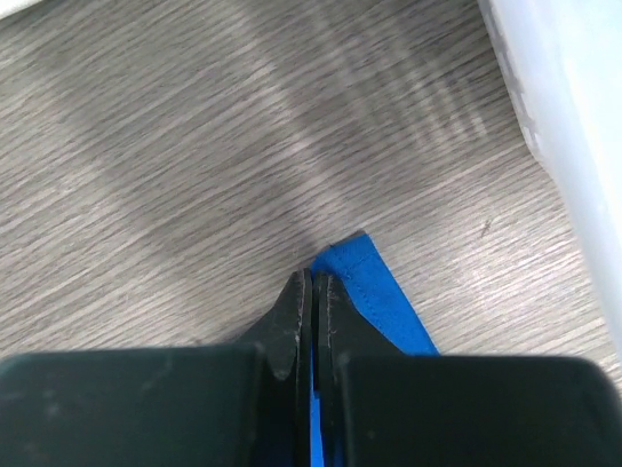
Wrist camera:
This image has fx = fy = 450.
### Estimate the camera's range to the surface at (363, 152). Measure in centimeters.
Around 14.3 centimeters.

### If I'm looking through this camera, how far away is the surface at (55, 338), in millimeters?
The camera is 159 millimeters from the surface at (55, 338).

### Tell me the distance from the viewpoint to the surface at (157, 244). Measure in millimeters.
I'd say 151 millimeters.

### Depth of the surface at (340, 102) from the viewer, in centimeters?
Estimated at 14.0 centimeters.

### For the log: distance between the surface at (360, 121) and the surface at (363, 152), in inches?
Best guess: 0.4 inches.

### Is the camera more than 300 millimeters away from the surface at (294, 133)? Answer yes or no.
no

